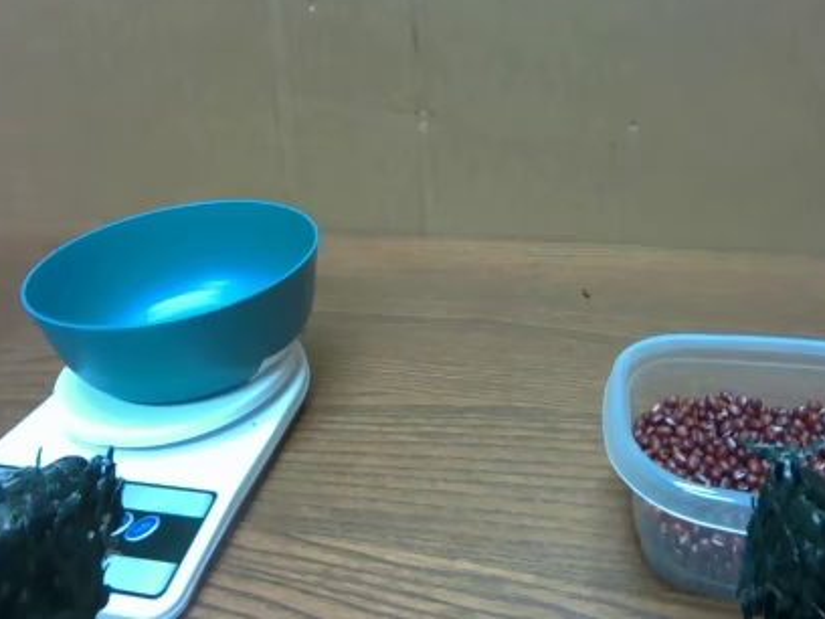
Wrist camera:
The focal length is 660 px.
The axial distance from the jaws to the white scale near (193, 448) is 0.202 m.
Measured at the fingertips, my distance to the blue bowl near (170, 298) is 0.402 m.
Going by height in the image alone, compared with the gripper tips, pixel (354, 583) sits lower.
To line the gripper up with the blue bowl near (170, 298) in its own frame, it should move 0.189 m to the left and 0.145 m down.
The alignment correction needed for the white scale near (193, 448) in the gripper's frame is 0.134 m to the left and 0.169 m down.
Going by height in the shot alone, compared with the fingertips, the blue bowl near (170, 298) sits higher.
